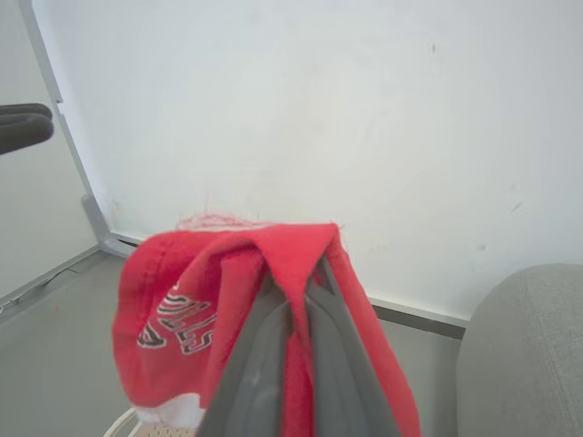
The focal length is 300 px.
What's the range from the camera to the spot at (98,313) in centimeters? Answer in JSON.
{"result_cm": 81.9}
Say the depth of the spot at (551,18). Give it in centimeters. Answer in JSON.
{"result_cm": 38.1}
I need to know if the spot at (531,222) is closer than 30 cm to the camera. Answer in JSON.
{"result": false}
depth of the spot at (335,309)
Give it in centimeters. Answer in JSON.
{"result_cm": 7.1}
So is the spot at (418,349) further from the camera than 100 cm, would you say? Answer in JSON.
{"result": false}
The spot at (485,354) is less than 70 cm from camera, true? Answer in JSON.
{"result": true}
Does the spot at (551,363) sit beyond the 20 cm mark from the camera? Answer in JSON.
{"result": true}
